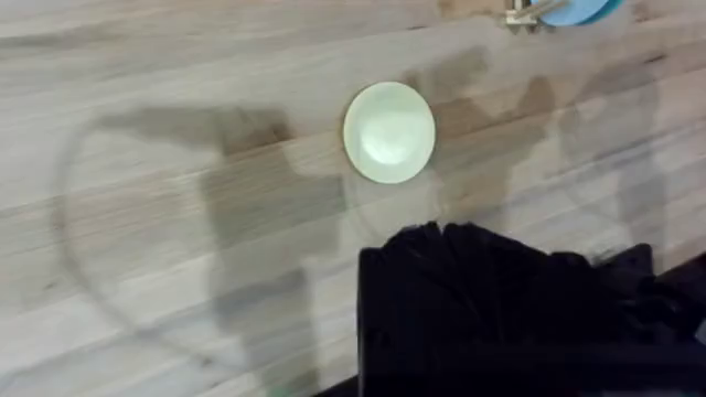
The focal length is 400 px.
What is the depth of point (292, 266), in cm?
44.4
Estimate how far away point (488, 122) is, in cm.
51.5
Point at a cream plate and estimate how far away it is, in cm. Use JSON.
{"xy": [388, 122], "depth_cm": 46.3}
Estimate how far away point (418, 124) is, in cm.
47.5
